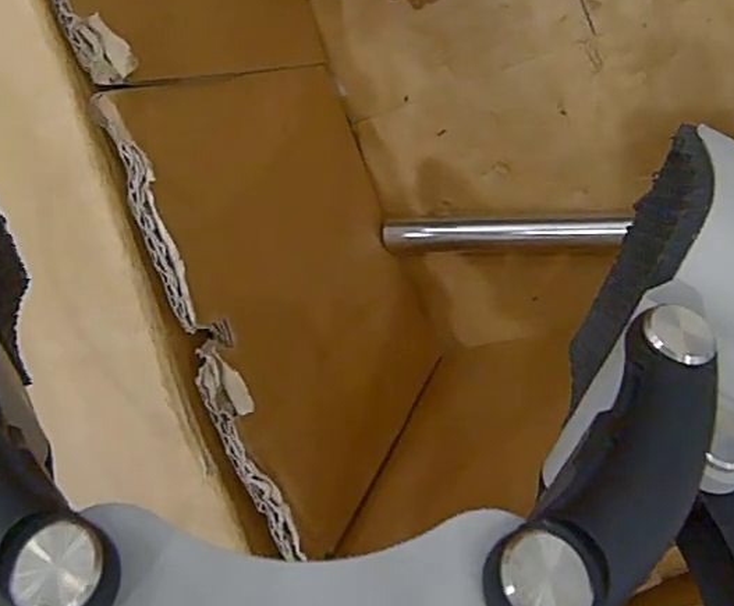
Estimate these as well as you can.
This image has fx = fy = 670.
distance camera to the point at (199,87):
21 centimetres
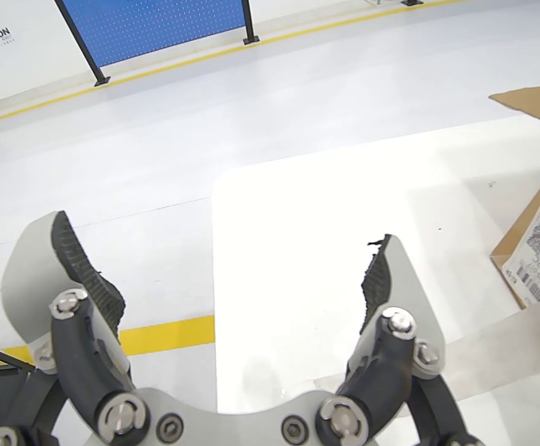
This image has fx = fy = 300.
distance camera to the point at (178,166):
158 centimetres
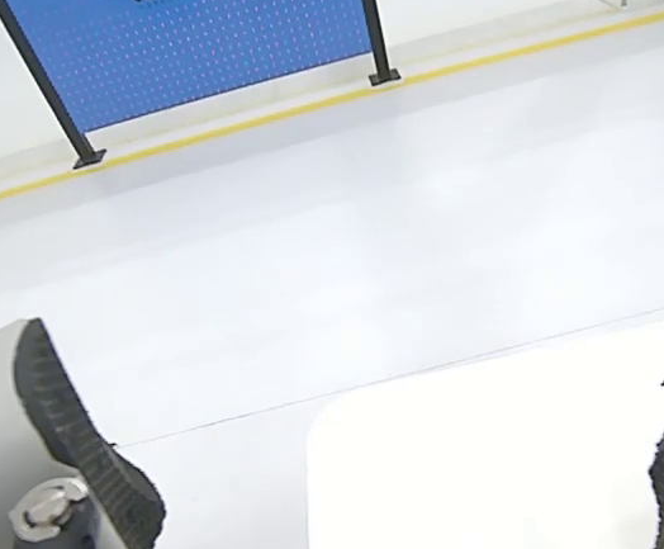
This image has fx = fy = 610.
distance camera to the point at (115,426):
148 centimetres
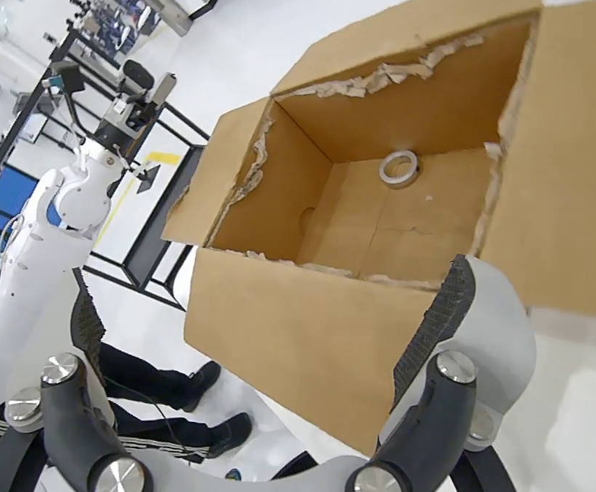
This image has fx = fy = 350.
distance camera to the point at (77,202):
52 centimetres
